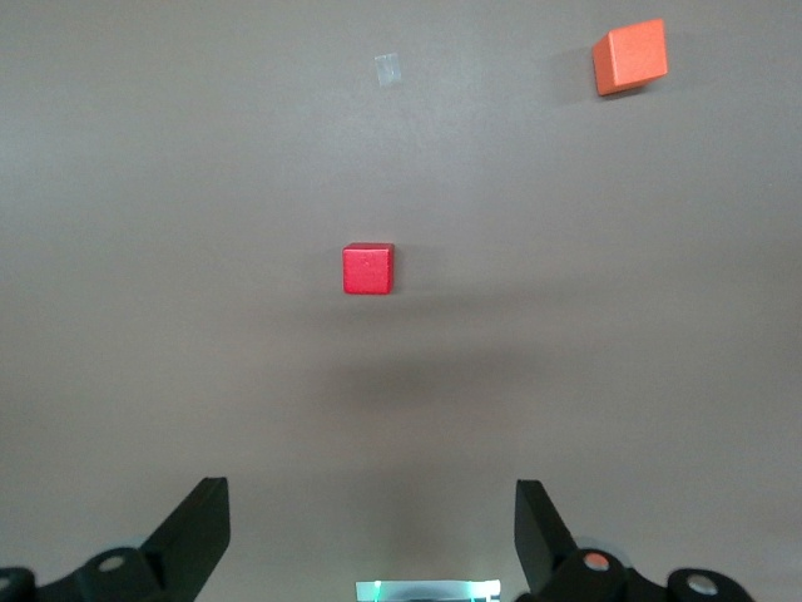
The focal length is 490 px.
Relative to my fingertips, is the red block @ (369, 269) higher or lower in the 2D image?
Higher.
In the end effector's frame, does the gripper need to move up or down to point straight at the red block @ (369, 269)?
Up.
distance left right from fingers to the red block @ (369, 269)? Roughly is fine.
Left 1 in.
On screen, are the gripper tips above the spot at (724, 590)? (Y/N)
Y.
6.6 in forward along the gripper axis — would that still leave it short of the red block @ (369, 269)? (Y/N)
Y.
